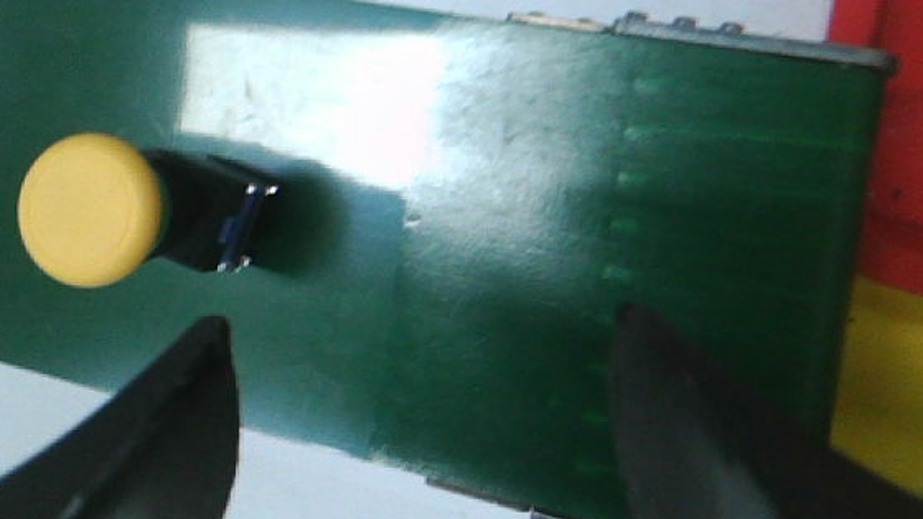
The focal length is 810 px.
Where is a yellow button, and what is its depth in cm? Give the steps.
Location: (91, 196)
Edges: (90, 134), (90, 285)
Span in the image = 285 - 134 = 151 px
Real span ≈ 3.4 cm
Depth = focal length * real span / span in the image = 810 * 3.4 / 151 = 18.2 cm
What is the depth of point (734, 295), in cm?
23.4
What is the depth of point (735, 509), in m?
0.07
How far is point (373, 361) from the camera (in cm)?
25.5
